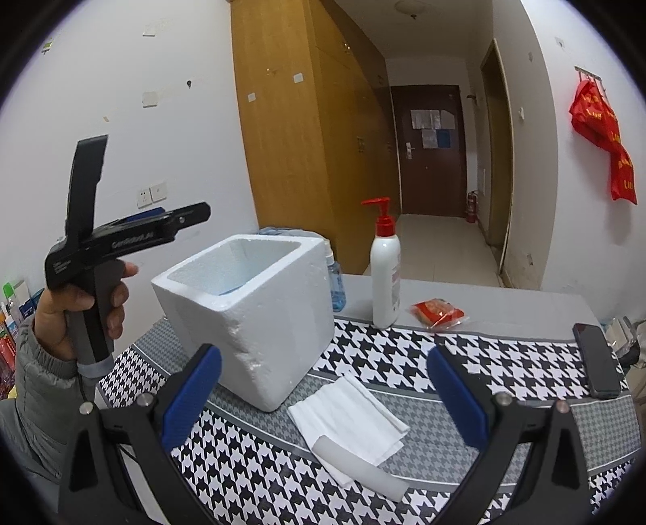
**Question:** From point 168,257, how far is point 270,70 in feet? Return JSON.
**Answer:** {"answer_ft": 4.2}

**Question:** Can you tell how far point 347,328 is from the camera in feet? Return JSON.
**Answer:** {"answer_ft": 1.3}

**Question:** Point 330,162: more than 7 ft from the lens or not? Return JSON.
**Answer:** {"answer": false}

**Question:** What depth would a depth sensor at the camera report for point 501,146 in feet? Return JSON.
**Answer:** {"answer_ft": 5.8}

**Question:** Let me check the distance from point 432,166 to point 330,162. Answer in feet. Return JSON.
**Answer:** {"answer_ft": 8.3}

